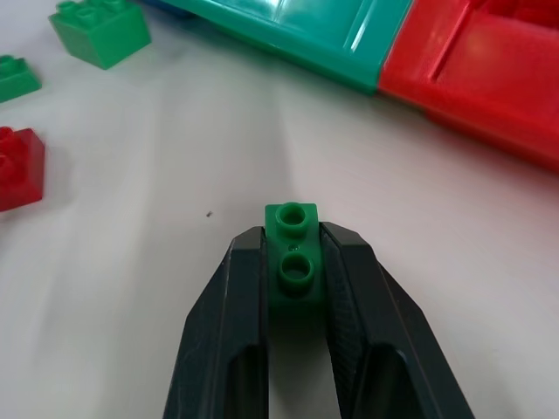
The small green block at pixel (x=293, y=257) is how far from the camera?
=> 8.5 cm
Hey, which is nearer the camera, the spot at (x=540, y=121) or the spot at (x=159, y=100)?
=> the spot at (x=540, y=121)
Distance from camera: which is greater, the spot at (x=309, y=291) or the spot at (x=285, y=187)?
=> the spot at (x=285, y=187)
